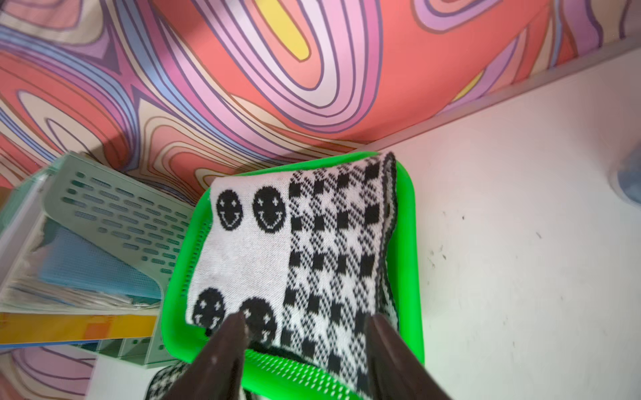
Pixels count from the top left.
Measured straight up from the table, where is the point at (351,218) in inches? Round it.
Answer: 5
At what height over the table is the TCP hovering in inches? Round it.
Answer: 10
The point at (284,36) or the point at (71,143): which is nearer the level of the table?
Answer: point at (284,36)
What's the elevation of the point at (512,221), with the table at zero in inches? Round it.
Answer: 0
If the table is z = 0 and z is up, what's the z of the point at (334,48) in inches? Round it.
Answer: 7
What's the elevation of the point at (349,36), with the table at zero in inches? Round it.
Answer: 7
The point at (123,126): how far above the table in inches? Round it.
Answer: 9
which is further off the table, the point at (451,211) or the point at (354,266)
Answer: point at (354,266)
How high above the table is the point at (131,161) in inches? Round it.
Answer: 7
